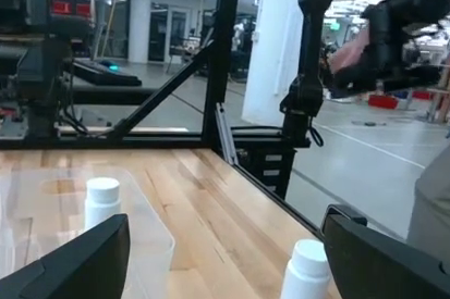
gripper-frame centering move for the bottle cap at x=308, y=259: 3 in to the right and 4 in down
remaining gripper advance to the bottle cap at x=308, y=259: 6 in
